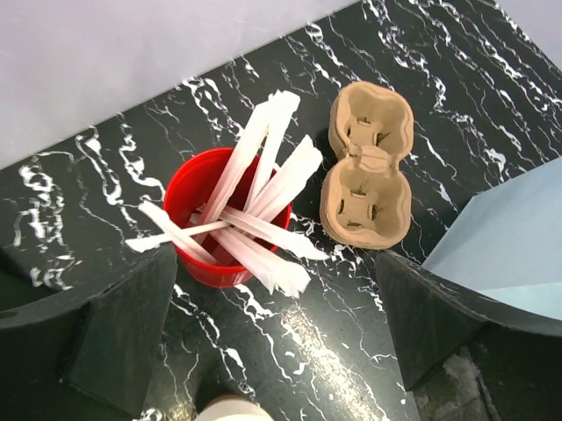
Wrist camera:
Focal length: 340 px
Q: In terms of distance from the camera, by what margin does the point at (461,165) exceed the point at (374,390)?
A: 4.7 inches
